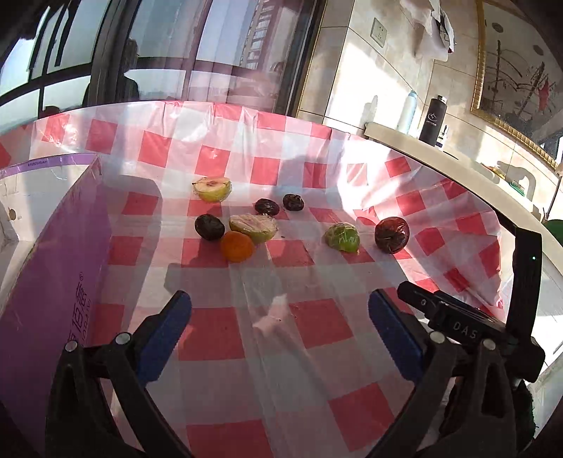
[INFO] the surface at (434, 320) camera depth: 11.8 cm
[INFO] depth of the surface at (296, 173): 44.1 cm
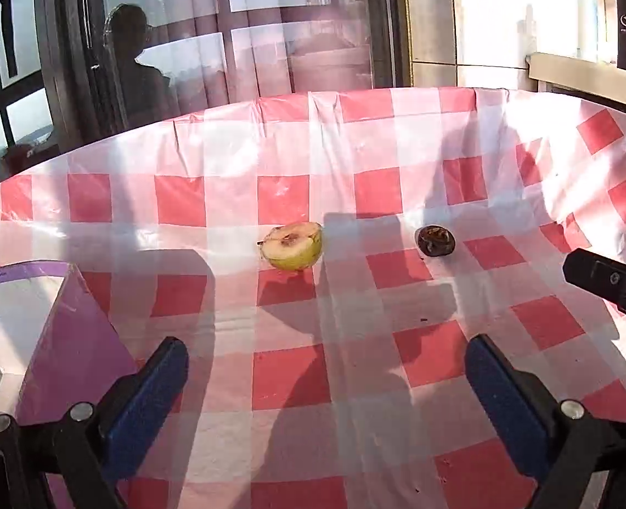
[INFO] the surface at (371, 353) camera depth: 25.1 cm
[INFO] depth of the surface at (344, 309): 29.6 cm
